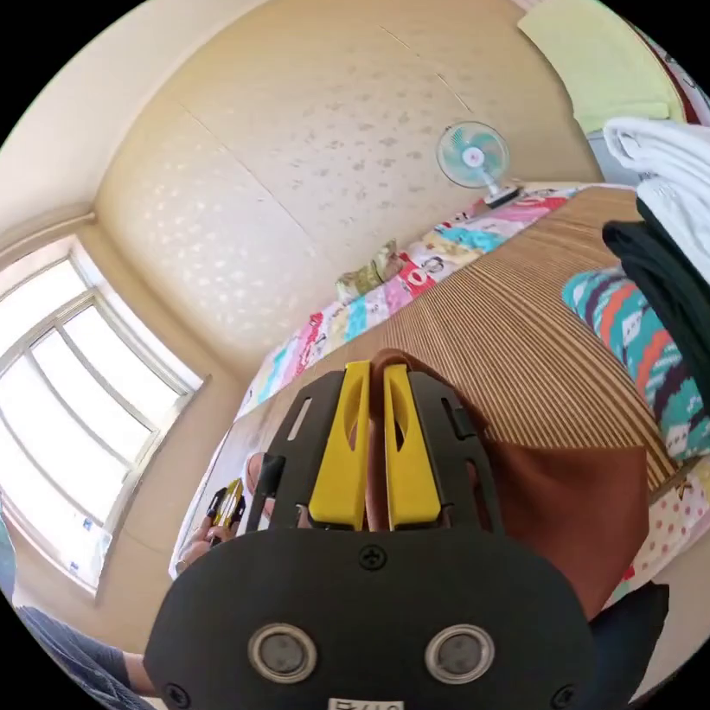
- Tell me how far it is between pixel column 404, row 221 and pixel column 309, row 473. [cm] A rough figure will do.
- 150 centimetres
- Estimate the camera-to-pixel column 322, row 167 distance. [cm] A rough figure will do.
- 114 centimetres
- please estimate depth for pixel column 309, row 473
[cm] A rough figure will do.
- 7 centimetres
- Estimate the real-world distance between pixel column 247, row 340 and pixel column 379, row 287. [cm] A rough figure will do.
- 120 centimetres
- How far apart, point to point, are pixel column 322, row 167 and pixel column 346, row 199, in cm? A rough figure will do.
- 24 centimetres
